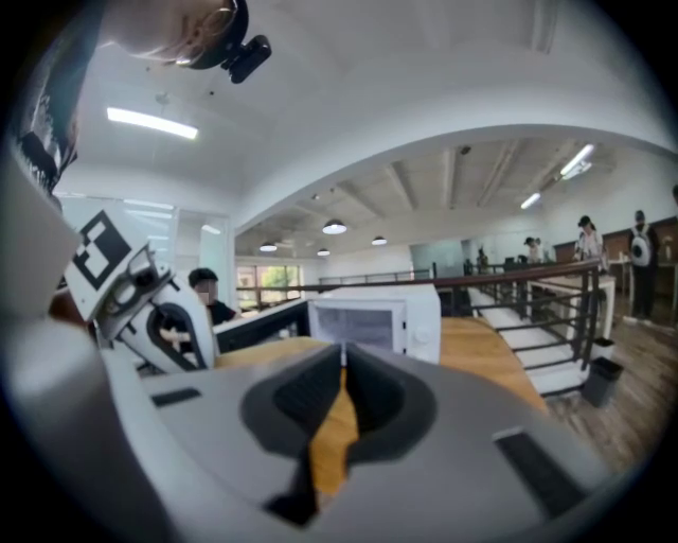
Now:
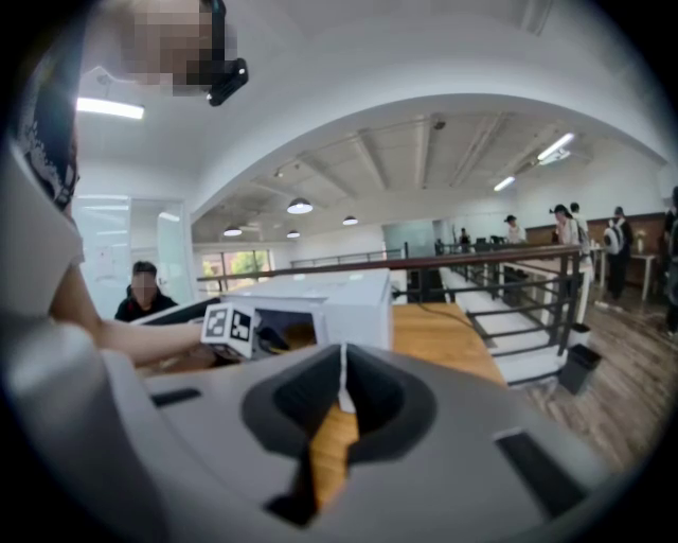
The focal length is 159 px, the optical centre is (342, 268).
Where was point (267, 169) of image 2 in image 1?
[308, 194]
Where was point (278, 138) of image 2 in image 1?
[322, 167]
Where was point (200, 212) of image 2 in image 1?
[244, 228]
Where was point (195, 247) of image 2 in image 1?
[236, 259]
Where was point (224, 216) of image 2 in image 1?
[260, 232]
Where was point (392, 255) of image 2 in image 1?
[420, 275]
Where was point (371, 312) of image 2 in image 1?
[432, 307]
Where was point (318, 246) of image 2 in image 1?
[347, 264]
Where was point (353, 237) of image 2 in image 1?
[381, 256]
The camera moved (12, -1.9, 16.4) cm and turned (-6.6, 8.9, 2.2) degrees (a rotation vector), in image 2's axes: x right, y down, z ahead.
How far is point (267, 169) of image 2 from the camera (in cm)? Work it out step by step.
Match in image 1: (308, 194)
Lens distortion: too large to triangulate
Estimated depth ≈ 149.4 cm
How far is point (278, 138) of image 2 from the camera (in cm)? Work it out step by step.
Match in image 1: (322, 167)
Lens distortion: too large to triangulate
Estimated depth ≈ 121.7 cm
